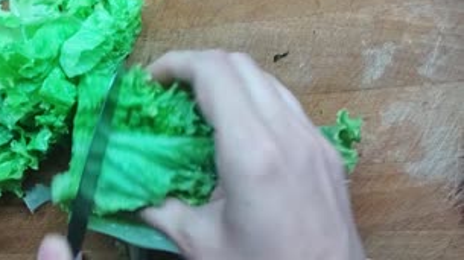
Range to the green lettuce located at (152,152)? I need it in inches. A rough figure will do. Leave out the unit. 36
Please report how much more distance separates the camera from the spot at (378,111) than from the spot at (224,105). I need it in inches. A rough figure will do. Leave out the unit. 5
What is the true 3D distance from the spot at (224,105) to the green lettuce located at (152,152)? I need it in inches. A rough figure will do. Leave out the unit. 3
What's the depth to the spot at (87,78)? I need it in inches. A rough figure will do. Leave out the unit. 38
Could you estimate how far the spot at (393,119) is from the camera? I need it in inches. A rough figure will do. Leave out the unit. 39
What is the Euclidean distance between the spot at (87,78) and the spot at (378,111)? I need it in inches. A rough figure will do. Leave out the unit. 8
